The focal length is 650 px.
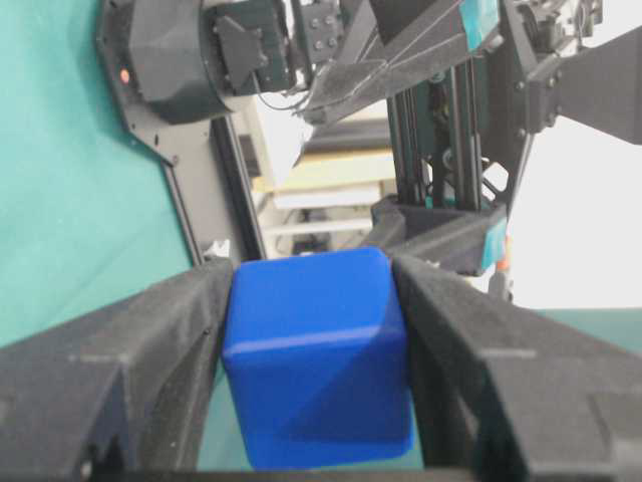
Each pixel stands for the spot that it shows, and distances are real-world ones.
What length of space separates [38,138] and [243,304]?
411 millimetres

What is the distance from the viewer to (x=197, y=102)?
0.597m

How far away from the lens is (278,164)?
99.6 cm

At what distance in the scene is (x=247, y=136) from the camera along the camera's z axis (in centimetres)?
93.1

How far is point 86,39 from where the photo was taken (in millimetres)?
547

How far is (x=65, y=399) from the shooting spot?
0.262 ft

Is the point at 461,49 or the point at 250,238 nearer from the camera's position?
the point at 461,49

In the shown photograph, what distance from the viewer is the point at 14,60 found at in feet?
1.542

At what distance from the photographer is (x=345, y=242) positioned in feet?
7.357

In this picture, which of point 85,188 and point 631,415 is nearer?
point 631,415

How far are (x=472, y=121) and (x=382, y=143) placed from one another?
166.5 cm

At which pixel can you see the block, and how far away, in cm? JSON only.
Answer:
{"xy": [316, 357], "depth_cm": 13.4}

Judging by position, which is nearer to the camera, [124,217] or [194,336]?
[194,336]

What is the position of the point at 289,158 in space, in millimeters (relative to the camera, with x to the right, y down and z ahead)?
(-44, -149, 1045)

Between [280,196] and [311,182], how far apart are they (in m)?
0.134

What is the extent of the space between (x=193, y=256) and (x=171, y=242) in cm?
3.5

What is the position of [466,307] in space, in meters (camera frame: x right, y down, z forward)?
(0.026, 0.010, 0.113)

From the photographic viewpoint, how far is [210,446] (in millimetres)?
656
